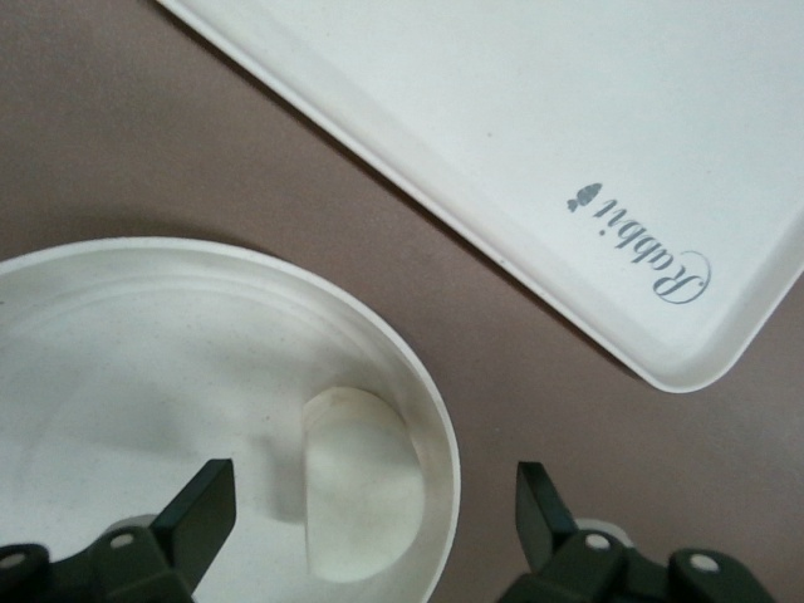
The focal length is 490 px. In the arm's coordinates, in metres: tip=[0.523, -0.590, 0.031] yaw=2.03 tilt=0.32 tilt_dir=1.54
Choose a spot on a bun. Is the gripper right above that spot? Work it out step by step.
Bun: pixel (358, 499)
Spot straight below the gripper: (375, 490)
Offset right in the picture ~ -0.007 m
Offset up in the picture ~ 0.004 m
Picture right, in the arm's axes = (cos(yaw), sin(yaw)) = (cos(2.03), sin(2.03)) = (-0.443, 0.896)
Picture up, in the arm's axes = (-sin(yaw), cos(yaw)) = (-0.896, -0.443)
Move = offset right * picture right + offset up * picture up = -0.007 * (-0.443, 0.896) + 0.004 * (-0.896, -0.443) = (0.000, -0.008) m
New position = tip + move = (0.523, -0.590) + (0.000, -0.008) = (0.523, -0.598) m
Distance to move = sqrt(0.000**2 + (-0.008)**2) = 0.008 m
Lined up (within 0.02 m)? 0.008 < 0.02, so yes
